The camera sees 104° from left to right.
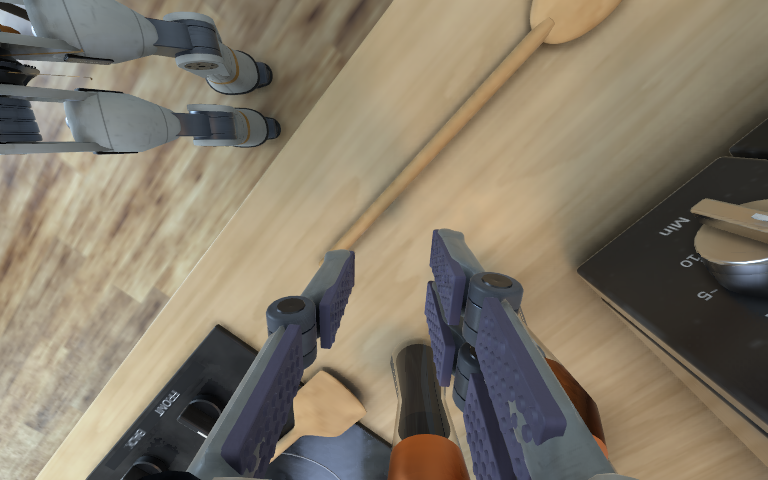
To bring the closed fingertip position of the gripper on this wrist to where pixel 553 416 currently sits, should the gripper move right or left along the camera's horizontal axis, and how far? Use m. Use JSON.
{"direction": "right", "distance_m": 0.024}

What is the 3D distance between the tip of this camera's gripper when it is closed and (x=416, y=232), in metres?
0.111

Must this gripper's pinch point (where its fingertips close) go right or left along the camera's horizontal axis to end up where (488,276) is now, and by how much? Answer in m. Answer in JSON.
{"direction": "right", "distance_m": 0.028}

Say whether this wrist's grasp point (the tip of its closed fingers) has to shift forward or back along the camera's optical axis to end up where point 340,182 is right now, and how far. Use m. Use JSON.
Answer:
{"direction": "forward", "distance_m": 0.095}

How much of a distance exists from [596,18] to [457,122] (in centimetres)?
9.3

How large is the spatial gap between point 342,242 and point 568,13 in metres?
0.199

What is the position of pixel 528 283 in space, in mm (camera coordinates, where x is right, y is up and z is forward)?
(116, -35, 245)

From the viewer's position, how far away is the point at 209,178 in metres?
1.148

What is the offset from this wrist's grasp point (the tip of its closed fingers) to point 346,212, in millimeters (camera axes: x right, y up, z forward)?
(-31, 42, 103)

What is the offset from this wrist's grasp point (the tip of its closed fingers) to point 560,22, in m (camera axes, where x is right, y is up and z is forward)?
(0.100, 0.147, 0.048)

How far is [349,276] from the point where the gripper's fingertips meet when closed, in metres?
0.018

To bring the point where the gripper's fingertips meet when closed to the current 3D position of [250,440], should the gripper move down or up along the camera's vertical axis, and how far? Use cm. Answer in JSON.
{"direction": "down", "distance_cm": 1.7}

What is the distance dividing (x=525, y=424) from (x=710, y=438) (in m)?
0.405

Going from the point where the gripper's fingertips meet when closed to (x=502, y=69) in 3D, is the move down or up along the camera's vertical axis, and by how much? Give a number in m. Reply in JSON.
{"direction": "up", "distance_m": 0.125}

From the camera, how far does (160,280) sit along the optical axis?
1.309 m

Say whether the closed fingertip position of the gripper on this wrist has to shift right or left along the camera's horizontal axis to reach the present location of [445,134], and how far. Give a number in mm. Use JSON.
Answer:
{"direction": "right", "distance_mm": 38}

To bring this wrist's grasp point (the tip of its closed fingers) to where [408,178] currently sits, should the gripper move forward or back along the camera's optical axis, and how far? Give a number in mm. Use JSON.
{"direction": "forward", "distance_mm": 82}

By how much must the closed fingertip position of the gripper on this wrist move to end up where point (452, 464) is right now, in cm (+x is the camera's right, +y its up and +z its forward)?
(3.5, -10.3, 3.8)

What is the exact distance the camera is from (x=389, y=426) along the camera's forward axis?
30.4 cm

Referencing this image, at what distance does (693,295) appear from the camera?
0.150 meters
